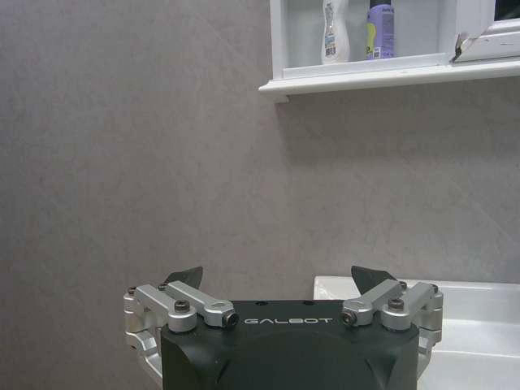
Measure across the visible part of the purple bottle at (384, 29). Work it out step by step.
Physical size ≈ 4.2 cm
Edge pixels: (368, 30), (394, 29)
Apparent size = √((394 − 368)² + (30 − 29)²) = 26 px
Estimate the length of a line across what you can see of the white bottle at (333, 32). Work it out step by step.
Physical size ≈ 3.6 cm
Edge pixels: (324, 32), (346, 32)
Apparent size = 346 − 324 = 22 px
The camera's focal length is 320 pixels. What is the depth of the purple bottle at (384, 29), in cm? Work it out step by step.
Distance from the camera = focal length × physical size / apparent size = 320 × 4.2 / 26 = 51.7 cm
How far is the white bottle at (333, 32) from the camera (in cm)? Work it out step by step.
Distance from the camera = focal length × physical size / apparent size = 320 × 3.6 / 22 = 52.4 cm
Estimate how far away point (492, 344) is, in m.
0.538
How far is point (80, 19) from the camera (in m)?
0.720
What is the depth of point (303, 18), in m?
0.605
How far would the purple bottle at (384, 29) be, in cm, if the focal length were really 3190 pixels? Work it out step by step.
Distance from the camera = focal length × physical size / apparent size = 3190 × 4.2 / 26 = 515.3 cm
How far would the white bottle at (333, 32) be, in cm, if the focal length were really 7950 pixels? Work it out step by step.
Distance from the camera = focal length × physical size / apparent size = 7950 × 3.6 / 22 = 1300.9 cm
